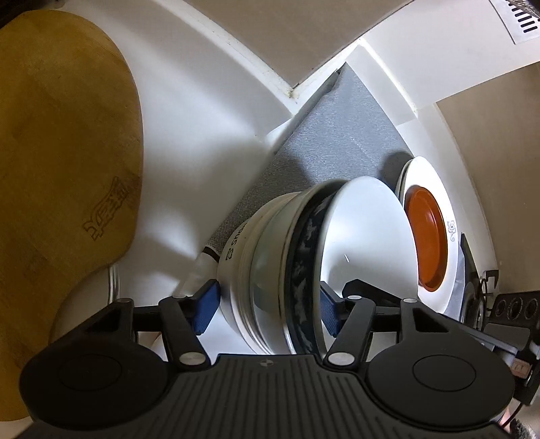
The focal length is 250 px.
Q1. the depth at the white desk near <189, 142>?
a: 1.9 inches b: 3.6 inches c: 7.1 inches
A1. c

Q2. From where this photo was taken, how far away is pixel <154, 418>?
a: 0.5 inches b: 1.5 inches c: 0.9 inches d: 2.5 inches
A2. b

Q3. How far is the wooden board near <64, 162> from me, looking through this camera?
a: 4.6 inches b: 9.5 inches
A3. a

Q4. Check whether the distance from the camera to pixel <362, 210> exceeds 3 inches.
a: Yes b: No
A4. a

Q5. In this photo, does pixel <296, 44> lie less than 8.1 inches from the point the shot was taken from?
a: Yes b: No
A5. a

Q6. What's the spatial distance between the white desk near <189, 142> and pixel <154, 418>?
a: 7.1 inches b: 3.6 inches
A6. a

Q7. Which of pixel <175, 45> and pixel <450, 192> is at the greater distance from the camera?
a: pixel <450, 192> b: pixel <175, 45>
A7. a

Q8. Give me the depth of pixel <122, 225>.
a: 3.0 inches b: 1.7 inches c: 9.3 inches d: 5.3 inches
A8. d

